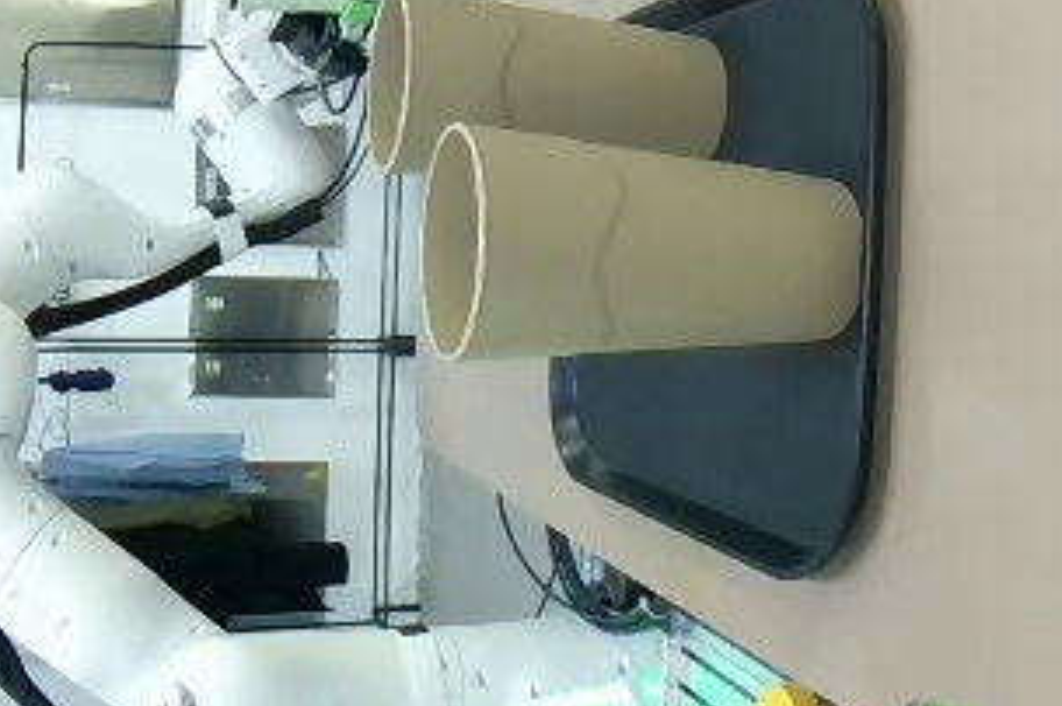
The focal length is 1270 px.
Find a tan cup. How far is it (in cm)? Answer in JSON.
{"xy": [455, 57], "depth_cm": 55.2}
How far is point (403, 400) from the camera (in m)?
4.475
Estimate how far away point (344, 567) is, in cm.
428.8
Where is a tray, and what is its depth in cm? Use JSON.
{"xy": [735, 445], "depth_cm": 58.0}
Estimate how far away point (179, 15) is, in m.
4.230
